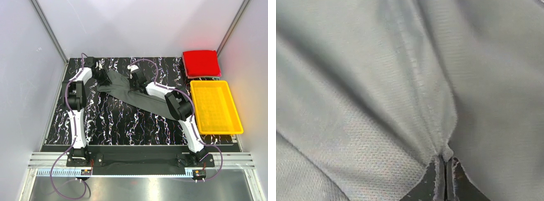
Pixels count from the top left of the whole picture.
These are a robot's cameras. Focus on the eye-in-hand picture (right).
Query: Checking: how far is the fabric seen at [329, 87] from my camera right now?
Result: 6.6 inches
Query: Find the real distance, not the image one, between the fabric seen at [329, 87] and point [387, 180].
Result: 2.2 inches
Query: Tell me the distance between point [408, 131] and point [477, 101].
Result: 1.4 inches
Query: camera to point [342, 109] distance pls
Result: 6.5 inches
